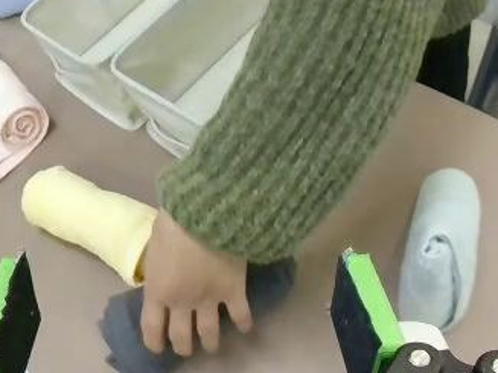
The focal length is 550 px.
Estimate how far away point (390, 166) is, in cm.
62.4
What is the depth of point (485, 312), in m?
0.485
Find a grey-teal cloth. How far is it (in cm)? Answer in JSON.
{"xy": [268, 280], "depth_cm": 52.9}
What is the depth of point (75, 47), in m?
0.917
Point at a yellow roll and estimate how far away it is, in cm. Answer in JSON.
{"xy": [105, 223], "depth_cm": 60.7}
